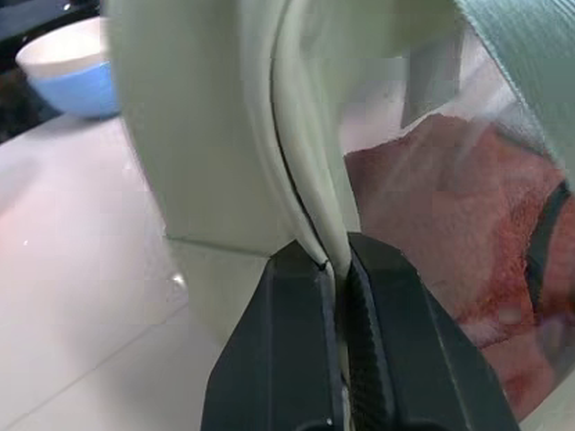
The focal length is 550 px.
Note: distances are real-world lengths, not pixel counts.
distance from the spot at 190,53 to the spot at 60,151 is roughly 42.9 cm
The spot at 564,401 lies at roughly 15.8 cm from the camera.
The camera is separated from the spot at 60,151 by 48.7 cm.
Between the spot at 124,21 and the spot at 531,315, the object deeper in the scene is the spot at 531,315.
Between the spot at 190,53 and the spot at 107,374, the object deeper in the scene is the spot at 107,374.
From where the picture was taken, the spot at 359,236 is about 8.8 cm away.
